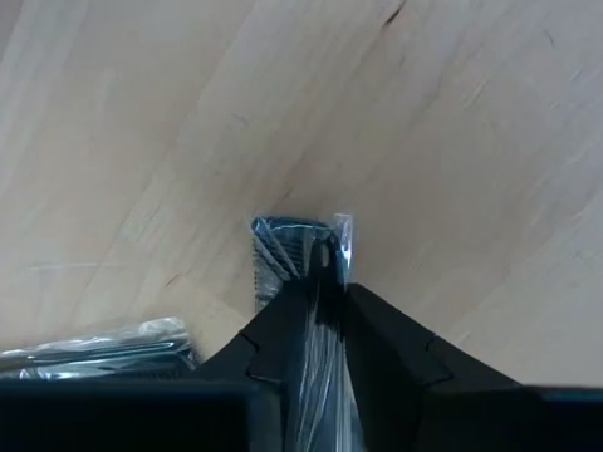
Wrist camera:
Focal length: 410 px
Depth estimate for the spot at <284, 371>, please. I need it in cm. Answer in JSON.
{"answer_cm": 6.2}

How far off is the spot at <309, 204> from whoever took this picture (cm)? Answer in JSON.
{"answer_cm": 10.8}

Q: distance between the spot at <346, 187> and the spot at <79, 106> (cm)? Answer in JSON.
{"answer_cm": 7.2}

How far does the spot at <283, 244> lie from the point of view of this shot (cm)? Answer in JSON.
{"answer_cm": 11.0}

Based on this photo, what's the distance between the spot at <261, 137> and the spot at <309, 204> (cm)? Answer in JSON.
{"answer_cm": 2.1}

